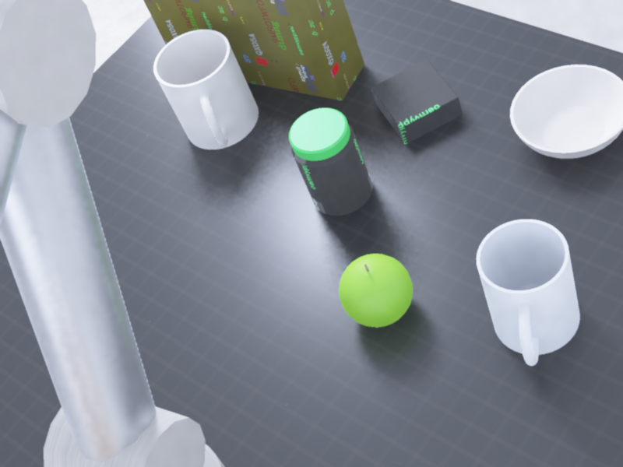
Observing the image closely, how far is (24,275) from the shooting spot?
32.67 inches

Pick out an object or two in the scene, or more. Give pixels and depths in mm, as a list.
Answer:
- mug (209, 100): 1282 mm
- jar (330, 162): 1157 mm

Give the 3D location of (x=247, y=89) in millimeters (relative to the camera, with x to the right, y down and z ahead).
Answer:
(-75, -167, 1328)

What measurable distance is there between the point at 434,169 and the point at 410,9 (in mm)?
264

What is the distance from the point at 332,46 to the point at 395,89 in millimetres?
86

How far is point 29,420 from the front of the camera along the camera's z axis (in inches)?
46.29

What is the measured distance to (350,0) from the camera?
56.69 inches

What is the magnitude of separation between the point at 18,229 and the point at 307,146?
0.415 m

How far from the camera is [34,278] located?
826 millimetres

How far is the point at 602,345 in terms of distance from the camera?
3.433ft

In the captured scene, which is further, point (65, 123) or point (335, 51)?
point (335, 51)

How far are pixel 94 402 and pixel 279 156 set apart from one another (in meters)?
0.485

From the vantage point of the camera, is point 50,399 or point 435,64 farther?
point 435,64

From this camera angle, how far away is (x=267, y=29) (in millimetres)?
1291

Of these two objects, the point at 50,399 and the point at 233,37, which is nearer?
the point at 50,399

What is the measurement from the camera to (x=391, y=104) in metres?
1.268

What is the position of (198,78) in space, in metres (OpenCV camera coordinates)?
(-0.135, -0.186, 1.368)

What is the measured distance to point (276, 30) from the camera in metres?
1.283
